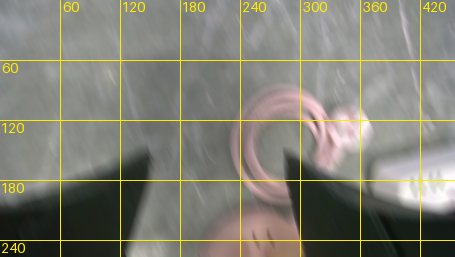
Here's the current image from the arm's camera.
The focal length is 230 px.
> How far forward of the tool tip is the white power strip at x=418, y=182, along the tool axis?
1.5 cm
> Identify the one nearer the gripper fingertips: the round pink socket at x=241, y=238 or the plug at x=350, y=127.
the round pink socket
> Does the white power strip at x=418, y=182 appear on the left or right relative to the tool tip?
right
